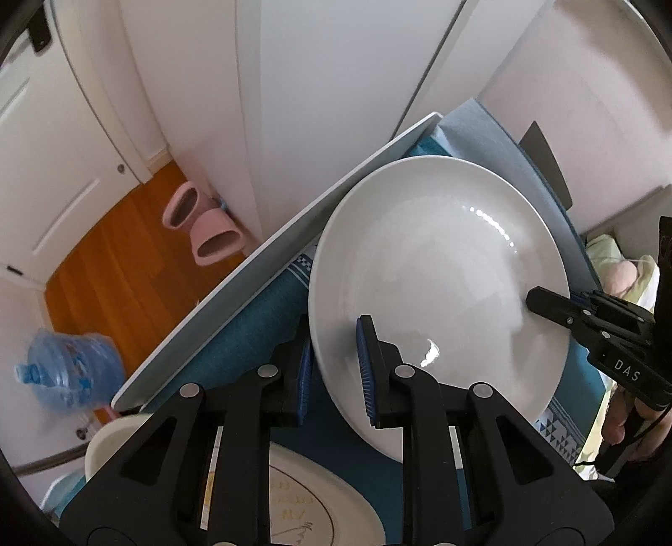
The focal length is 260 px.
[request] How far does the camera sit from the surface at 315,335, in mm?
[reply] About 100 millimeters.
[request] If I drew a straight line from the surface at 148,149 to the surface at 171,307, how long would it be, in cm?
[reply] About 61.4 centimeters.
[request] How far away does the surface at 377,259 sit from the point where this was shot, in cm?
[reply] About 13.6 centimeters.
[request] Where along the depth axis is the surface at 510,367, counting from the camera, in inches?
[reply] About 6.0 inches.
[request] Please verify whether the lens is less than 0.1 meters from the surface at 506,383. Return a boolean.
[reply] False
